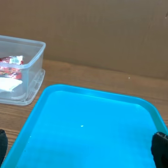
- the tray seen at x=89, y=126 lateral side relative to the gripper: Right
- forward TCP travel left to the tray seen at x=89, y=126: 18.6 cm
